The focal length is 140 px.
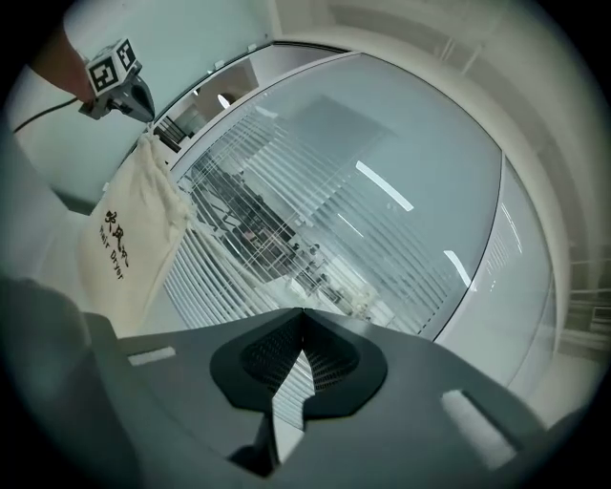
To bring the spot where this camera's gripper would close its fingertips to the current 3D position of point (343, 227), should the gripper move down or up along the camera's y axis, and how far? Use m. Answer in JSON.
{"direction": "up", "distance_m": 0.085}

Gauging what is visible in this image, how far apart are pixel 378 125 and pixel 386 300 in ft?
1.851

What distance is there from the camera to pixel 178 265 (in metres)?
0.378

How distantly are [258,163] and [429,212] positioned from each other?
54.5 cm

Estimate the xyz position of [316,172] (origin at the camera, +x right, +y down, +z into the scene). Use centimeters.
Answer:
(2.9, -19.8, 39.7)

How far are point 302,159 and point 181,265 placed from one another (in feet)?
1.674

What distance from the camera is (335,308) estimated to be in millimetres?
332

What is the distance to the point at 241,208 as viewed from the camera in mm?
400

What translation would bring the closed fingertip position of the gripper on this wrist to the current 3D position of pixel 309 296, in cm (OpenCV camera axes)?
(1.5, 8.7, 23.7)

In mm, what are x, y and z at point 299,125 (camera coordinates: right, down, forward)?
(-26, -402, 428)

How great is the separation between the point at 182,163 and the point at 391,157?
2.531 ft

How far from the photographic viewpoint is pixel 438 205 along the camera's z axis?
0.340 meters

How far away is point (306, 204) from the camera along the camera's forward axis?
0.385m

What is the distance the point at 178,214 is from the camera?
1.359ft

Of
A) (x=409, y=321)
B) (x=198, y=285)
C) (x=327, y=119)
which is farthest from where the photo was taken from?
(x=327, y=119)

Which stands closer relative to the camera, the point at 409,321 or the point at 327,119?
the point at 409,321

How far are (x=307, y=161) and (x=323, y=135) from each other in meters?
0.121

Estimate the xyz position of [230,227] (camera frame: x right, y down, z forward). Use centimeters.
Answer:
(-22.3, -3.6, 39.3)

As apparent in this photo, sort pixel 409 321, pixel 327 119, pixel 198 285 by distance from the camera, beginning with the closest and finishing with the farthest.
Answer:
pixel 409 321, pixel 198 285, pixel 327 119

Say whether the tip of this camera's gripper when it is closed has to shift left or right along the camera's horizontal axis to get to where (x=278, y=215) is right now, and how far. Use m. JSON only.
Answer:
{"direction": "left", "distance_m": 0.071}

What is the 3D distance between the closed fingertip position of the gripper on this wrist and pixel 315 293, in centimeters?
25.2

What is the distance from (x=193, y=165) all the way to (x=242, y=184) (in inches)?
10.92

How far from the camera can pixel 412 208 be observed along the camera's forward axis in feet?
1.147

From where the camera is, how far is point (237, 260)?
0.374 m

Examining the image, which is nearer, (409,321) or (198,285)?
(409,321)

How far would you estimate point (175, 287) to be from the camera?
0.358 metres

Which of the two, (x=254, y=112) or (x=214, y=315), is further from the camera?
(x=254, y=112)
